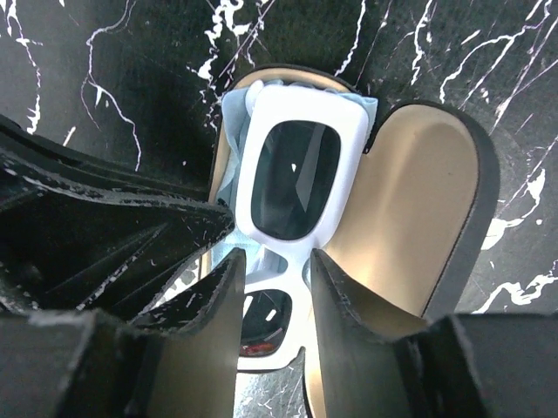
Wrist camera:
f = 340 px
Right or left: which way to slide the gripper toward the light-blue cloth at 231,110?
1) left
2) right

1)

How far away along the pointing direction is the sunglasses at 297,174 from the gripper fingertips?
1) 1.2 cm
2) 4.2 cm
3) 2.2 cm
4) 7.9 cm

3)

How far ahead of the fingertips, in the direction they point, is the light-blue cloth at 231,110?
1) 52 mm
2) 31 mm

2)

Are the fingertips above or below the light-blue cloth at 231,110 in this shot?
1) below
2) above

1)

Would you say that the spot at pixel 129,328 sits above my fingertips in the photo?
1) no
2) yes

1)

